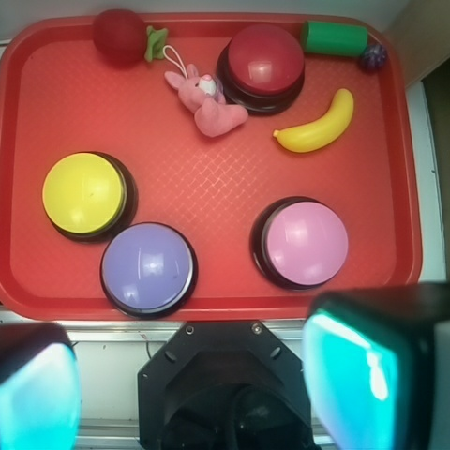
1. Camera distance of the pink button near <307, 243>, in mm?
263 millimeters
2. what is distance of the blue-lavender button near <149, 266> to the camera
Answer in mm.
250 millimeters
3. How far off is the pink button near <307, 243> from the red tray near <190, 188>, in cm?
11.8 centimeters
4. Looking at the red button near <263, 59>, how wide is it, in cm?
7.1 centimeters
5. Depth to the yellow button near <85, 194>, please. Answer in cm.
26.3 centimeters
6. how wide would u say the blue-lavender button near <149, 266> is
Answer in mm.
76 millimeters
